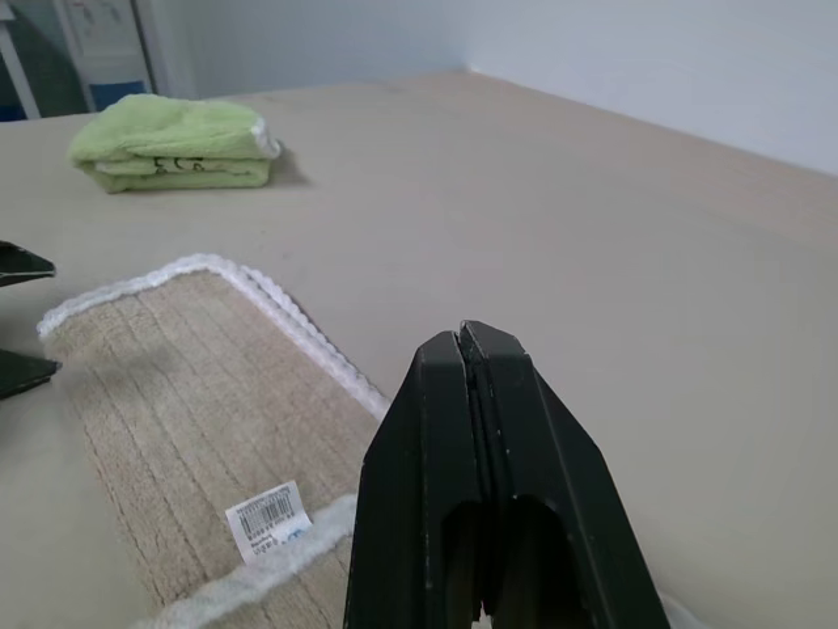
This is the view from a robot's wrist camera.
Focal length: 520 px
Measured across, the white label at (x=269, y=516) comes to 1.0 in.
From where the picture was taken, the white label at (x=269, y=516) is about 7.2 in away.
